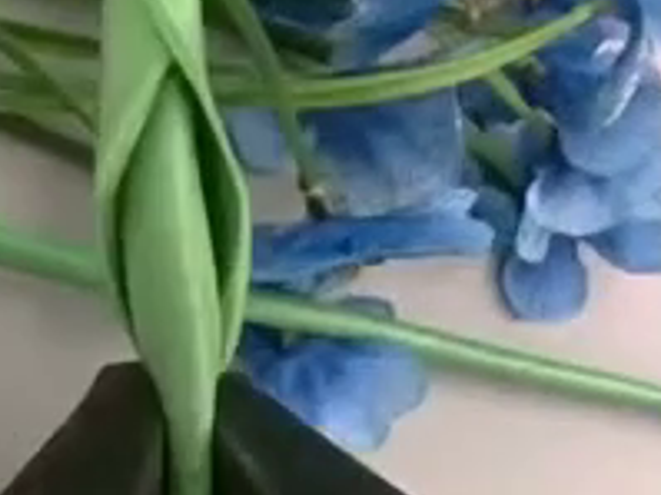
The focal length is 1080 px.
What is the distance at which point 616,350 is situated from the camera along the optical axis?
19.6 cm

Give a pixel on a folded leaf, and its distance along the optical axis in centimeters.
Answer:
(164, 157), 9.4 centimeters

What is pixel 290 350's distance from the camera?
5.52 inches

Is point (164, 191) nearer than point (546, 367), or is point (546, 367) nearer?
point (164, 191)

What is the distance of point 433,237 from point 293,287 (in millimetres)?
18

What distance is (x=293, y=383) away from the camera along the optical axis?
138 mm

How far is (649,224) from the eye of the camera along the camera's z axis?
0.175 m

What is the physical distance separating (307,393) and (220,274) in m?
0.042

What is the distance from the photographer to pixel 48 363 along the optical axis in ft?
0.419

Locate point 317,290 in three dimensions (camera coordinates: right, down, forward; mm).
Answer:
(-2, 6, 145)

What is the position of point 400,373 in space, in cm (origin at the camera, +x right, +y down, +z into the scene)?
(0.8, 1.7, 14.8)

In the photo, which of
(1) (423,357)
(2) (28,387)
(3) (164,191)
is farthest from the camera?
(1) (423,357)

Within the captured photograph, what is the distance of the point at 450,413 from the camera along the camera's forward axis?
0.168 metres

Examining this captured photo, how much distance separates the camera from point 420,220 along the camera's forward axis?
13.7 centimetres

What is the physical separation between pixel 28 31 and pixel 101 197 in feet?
0.151

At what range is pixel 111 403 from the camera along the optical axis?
95 millimetres

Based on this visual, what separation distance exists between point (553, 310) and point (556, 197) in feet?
0.066

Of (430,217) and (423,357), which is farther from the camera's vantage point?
(423,357)
